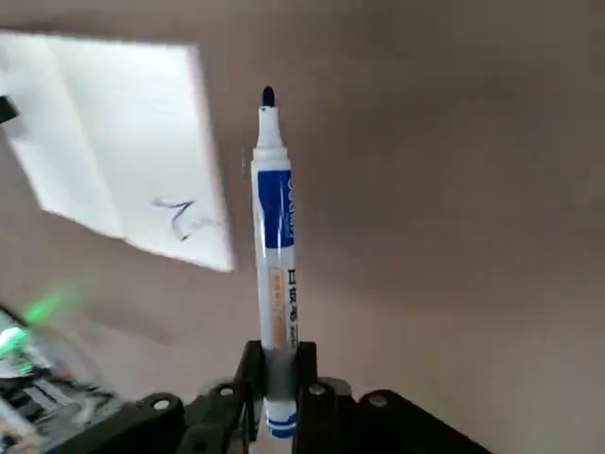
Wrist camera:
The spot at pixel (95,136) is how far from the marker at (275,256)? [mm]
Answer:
288mm
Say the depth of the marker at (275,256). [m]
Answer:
0.127m
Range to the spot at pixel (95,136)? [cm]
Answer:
33.2cm
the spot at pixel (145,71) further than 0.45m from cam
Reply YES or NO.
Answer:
NO
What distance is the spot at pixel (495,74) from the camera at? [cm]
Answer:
18.4cm
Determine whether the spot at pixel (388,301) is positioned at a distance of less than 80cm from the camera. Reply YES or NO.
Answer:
YES
